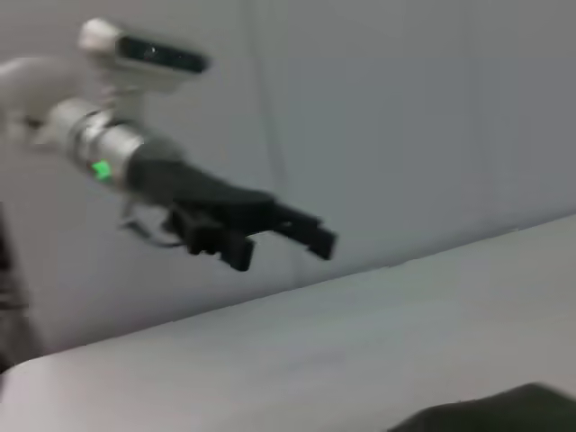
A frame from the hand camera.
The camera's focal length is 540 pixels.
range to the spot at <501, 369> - 53.0cm
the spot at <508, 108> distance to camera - 101.6cm
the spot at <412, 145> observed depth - 95.3cm
